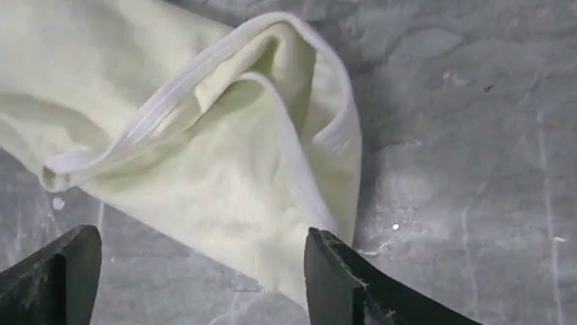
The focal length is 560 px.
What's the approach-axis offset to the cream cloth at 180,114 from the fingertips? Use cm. 5.1 cm.
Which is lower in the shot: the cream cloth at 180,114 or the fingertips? The fingertips.
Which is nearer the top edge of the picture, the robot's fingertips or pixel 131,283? The robot's fingertips.
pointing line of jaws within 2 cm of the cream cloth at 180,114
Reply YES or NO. YES.
